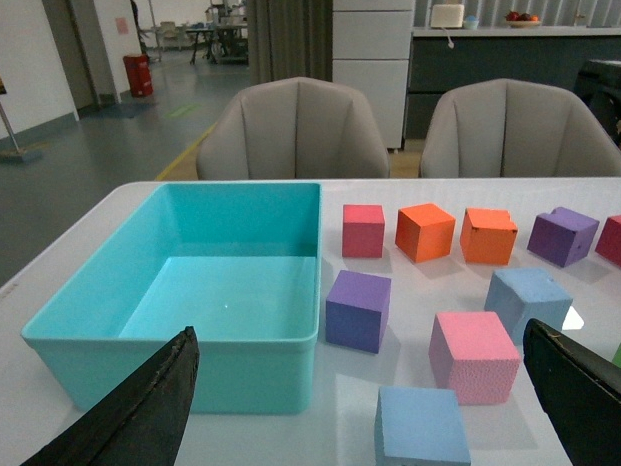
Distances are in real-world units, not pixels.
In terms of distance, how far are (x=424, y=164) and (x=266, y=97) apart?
442mm

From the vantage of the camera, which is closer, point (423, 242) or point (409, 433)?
point (409, 433)

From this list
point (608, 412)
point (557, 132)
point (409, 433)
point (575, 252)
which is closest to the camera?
point (608, 412)

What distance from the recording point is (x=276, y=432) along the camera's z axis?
0.35 metres

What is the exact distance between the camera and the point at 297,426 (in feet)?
1.16

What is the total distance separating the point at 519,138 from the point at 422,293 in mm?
732

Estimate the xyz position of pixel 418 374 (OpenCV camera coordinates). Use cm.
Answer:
(11.0, 14.4, 40.2)

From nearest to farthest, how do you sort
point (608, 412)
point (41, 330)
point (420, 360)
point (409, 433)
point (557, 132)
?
point (608, 412) < point (409, 433) < point (41, 330) < point (420, 360) < point (557, 132)

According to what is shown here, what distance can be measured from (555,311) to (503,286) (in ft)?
0.18

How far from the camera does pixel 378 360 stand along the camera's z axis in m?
0.42

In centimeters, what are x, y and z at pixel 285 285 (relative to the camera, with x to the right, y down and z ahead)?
(-3.4, 7.1, 53.7)

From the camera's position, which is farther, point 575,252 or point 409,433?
point 575,252

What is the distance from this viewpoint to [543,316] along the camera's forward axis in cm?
41.1

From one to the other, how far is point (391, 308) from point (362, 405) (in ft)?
0.49

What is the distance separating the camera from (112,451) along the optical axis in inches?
2.54

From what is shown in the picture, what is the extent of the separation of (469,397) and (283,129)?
844 mm

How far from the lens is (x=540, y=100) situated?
3.377 ft

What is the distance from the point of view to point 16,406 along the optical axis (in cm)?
38.2

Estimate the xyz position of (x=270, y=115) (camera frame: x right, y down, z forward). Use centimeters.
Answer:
(-10.4, -30.7, 104.9)

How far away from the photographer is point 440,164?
0.98 metres

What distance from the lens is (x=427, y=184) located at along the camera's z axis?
2.778 ft

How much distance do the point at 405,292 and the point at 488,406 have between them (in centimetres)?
18.2

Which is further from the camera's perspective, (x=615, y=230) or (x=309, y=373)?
(x=615, y=230)
